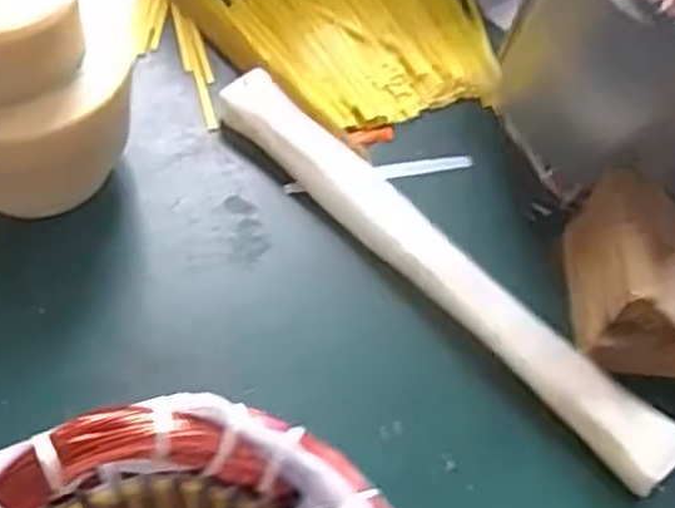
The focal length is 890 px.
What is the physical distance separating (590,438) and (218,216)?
22.0cm

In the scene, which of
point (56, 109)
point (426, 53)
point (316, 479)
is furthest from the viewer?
point (426, 53)

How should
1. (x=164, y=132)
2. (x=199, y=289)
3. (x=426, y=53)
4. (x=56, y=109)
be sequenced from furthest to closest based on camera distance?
(x=426, y=53), (x=164, y=132), (x=199, y=289), (x=56, y=109)

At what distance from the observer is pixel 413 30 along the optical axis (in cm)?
57.3

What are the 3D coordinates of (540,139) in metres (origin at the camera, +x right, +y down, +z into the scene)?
(0.109, -0.061, 0.516)

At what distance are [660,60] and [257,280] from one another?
218 millimetres

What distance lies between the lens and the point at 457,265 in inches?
18.84

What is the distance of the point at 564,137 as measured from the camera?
0.502 m

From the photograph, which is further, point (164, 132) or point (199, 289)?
point (164, 132)

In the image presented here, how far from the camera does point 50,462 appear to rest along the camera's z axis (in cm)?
22.9

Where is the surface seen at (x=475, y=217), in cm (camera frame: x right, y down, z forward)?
(7.7, -1.9, 52.6)

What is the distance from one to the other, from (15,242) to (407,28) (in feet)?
0.893

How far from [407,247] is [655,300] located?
0.413 feet

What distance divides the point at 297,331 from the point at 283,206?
75mm

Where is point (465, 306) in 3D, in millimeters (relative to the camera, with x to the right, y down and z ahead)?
(65, 28, 476)

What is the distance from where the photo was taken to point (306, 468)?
0.791 feet

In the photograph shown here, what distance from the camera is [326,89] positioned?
1.745ft

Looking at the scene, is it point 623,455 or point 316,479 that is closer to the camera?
point 316,479

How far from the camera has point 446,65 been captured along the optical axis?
0.559 metres

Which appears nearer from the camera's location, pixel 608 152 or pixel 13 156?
pixel 13 156

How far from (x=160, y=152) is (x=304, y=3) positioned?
0.133m

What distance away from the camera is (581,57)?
1.561 feet

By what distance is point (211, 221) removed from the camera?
0.485 meters
